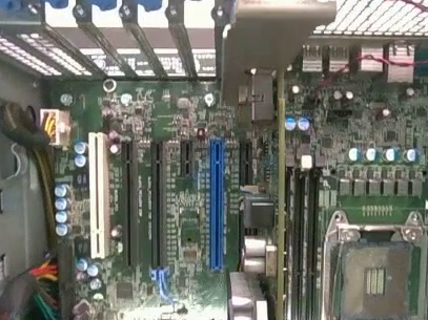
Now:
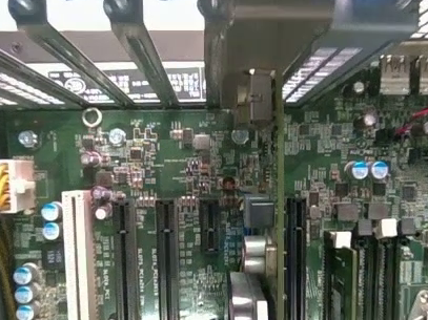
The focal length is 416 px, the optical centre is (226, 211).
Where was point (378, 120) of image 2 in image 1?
[304, 90]
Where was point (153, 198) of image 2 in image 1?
[149, 141]
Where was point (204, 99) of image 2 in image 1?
[185, 74]
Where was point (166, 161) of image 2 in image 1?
[159, 116]
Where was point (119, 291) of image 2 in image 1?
[124, 203]
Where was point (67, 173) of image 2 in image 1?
[92, 124]
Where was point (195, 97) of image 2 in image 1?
[179, 73]
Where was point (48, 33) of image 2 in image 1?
[92, 28]
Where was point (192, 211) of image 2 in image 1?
[176, 151]
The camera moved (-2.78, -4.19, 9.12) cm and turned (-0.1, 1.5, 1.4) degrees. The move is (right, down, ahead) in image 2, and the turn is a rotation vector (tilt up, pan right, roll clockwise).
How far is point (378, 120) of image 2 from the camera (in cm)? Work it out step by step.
In image 1: (304, 90)
Lens distortion: small
Without the rotation = (304, 90) rotated by (0.1, -1.5, -1.4) degrees = (290, 88)
Parallax in x = 290 − 378 = -88 px
Pixels from centre = 290 − 226 = 64 px
Depth = (focal length × move right − pixels from centre × move ahead) / parallax = (416 × (-2.78) − 64 × 9.12) / (-88) = (-1156.48 − 583.68) / (-88) = -1740.16 / (-88) = 19.8 cm
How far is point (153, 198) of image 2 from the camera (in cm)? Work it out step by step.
In image 1: (149, 141)
Lens distortion: small
Without the rotation = (149, 141) rotated by (0.1, -1.5, -1.4) degrees = (136, 142)
Parallax in y = 142 − 198 = -56 px
Pixels from centre = 142 − 211 = -69 px
Depth = (focal length × move down − pixels from centre × move ahead) / parallax = (416 × (-4.19) − (-69) × 9.12) / (-56) = (-1743.04 − (-629.28)) / (-56) = -1113.76 / (-56) = 19.9 cm
